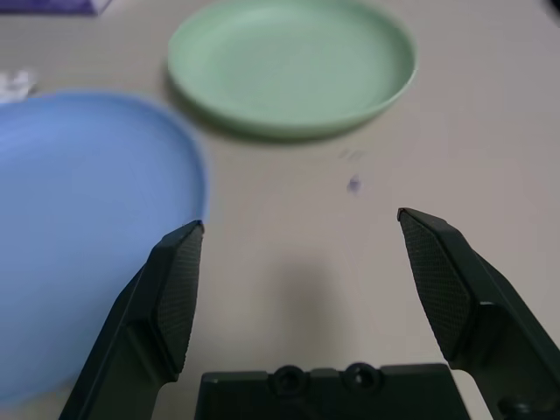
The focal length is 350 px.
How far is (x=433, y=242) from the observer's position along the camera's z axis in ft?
0.322

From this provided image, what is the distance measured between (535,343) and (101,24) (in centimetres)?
41.6

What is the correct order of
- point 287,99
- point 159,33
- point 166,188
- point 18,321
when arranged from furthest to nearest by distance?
1. point 159,33
2. point 287,99
3. point 166,188
4. point 18,321

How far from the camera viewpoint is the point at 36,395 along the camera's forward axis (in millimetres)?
154

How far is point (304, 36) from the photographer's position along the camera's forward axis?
31.2 cm

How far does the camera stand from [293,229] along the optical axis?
208 mm

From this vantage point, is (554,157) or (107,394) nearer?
(107,394)

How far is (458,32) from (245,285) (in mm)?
327

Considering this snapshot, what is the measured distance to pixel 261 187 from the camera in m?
0.226

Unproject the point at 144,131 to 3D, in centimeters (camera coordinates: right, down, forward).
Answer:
(-8.8, -5.2, 23.2)

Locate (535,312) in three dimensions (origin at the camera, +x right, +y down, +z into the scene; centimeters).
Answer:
(13.6, 5.4, 17.7)

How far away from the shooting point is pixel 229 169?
235mm

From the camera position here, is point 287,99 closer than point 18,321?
No

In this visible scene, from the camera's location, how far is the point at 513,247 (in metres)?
0.201

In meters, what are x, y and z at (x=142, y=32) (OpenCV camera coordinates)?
(-0.131, -0.173, 0.335)

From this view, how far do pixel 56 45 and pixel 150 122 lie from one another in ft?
0.594

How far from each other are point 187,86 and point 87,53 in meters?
0.136

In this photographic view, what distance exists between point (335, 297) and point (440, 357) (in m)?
0.057

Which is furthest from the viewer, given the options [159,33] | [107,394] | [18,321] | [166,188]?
[159,33]

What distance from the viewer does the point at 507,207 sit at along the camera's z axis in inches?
8.57

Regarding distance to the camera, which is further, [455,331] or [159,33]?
[159,33]

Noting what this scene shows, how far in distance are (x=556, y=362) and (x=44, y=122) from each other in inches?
11.34

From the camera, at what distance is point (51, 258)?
0.195 meters
